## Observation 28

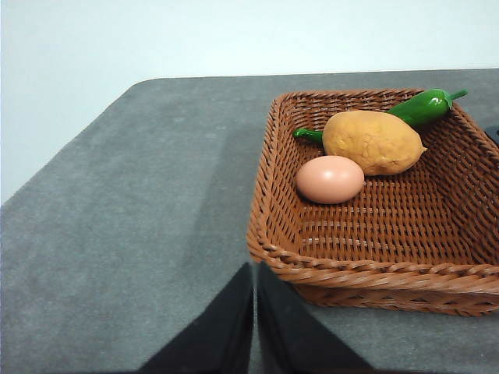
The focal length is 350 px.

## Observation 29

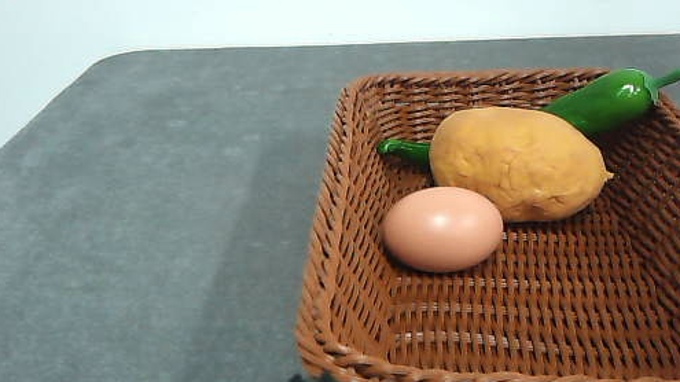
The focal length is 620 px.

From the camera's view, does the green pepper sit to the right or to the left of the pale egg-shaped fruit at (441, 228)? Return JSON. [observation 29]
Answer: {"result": "right"}
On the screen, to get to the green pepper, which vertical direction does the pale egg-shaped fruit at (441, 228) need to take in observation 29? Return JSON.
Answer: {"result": "up"}
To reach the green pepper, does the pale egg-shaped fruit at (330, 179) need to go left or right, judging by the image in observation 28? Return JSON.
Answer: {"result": "right"}
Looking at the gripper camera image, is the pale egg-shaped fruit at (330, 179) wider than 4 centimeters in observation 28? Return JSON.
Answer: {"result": true}
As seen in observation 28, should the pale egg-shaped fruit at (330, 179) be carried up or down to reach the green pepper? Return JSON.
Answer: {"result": "up"}
